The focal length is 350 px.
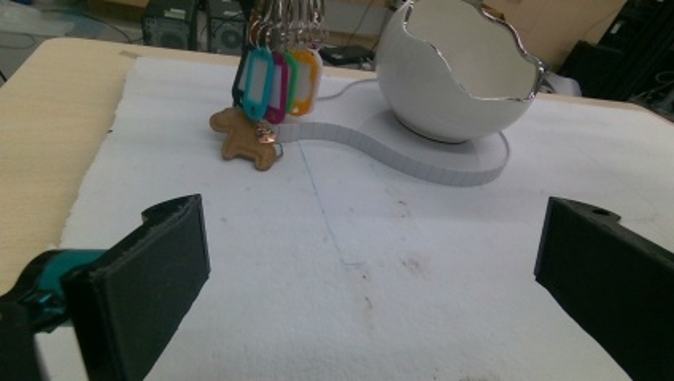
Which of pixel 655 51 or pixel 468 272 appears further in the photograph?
pixel 655 51

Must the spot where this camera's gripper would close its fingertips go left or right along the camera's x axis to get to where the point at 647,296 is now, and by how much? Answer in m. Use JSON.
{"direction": "right", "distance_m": 0.050}

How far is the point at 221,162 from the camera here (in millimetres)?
235

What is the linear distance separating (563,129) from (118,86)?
19.86 inches

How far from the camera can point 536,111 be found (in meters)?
0.46

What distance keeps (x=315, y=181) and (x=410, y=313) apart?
10.9 cm

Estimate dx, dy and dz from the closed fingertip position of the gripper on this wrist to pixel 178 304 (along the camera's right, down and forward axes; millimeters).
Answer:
(-43, 16, -42)

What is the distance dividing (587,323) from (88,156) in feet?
0.94

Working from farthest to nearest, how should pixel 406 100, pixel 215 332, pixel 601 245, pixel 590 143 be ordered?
pixel 590 143, pixel 406 100, pixel 215 332, pixel 601 245

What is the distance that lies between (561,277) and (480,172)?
0.678 ft

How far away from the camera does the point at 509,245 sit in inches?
9.35

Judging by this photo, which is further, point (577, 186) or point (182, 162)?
point (577, 186)

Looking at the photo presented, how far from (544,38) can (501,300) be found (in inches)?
128.18

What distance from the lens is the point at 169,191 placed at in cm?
20.5

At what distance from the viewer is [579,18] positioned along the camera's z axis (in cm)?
270.9

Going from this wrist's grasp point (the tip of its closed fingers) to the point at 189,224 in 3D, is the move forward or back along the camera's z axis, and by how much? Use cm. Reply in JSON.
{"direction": "back", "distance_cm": 3.9}

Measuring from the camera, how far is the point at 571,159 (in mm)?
371

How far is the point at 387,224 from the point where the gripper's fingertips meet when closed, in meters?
0.12

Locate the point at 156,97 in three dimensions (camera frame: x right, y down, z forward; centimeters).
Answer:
(-14.8, -7.6, 28.1)

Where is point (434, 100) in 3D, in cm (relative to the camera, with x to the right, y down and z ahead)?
(7.3, -6.7, 25.6)

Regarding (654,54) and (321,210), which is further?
(654,54)

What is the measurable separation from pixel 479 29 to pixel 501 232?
0.19 metres

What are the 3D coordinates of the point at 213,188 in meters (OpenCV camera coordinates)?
(-0.077, -0.001, 0.215)

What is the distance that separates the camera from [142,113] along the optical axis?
0.851 ft

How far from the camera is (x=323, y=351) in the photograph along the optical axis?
153 mm

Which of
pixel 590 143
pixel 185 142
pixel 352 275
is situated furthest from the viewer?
pixel 590 143

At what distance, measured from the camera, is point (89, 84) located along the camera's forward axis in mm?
309
